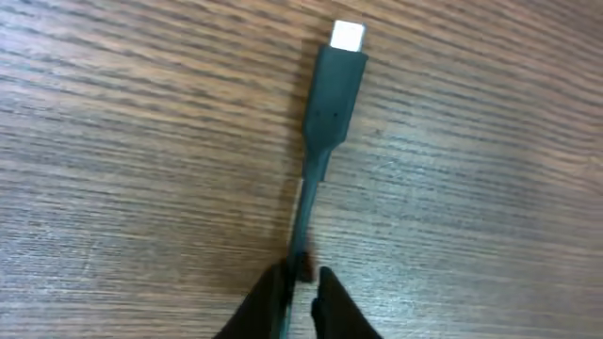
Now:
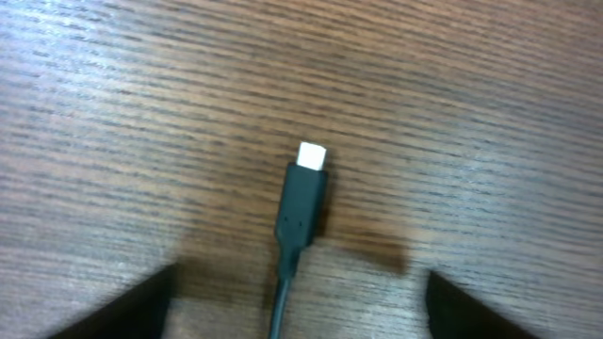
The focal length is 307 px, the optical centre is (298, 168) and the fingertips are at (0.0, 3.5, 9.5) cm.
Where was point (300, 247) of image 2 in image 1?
[334, 143]
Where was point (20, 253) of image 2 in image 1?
out of view
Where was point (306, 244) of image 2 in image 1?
[341, 138]
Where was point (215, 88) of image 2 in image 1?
out of view
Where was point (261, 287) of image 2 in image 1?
[279, 200]
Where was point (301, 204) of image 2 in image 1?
[337, 94]
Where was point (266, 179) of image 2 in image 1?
[290, 68]
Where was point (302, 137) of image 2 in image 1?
[335, 17]
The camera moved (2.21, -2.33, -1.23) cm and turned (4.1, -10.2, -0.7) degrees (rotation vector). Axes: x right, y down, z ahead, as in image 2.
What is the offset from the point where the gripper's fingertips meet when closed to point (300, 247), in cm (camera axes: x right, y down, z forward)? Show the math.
Same point in image 1: (334, 143)
Lens distortion: small
Corrected for the turn = (334, 143) rotated by (-4.1, 10.2, 0.7) degrees = (391, 165)
Parallax in x = 391 - 300 = 91 px
Pixels from centre = 391 - 298 = 93 px
Depth = (focal length * move right - pixels from centre * move ahead) / parallax = (307 * 2.21 - 93 * (-1.23)) / 91 = (678.47 - (-114.39)) / 91 = 792.86 / 91 = 8.7 cm
Right of the camera = (x - centre x) * depth / focal length = (300 - 298) * 8.7 / 307 = 0.1 cm
Down from the camera = (y - centre y) * depth / focal length = (247 - 168) * 8.7 / 307 = 2.2 cm
From the fingertips = (right, down, depth) - fingertips = (0.1, 2.2, 8.7) - (0.0, 3.5, 9.5) = (0.1, -1.3, -0.8) cm
Would closing now pinch that exact spot? maybe
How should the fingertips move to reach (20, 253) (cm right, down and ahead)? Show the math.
Same point in image 1: out of view, so can't triangulate
Depth ~ 9.2 cm
Right of the camera = (x - centre x) * depth / focal length = (20 - 298) * 9.2 / 307 = -8.3 cm
Down from the camera = (y - centre y) * depth / focal length = (253 - 168) * 9.2 / 307 = 2.5 cm
From the fingertips = (right, down, depth) - fingertips = (-8.3, 2.5, 9.2) - (0.0, 3.5, 9.5) = (-8.3, -1.0, -0.3) cm
Would closing now pinch that exact spot? no
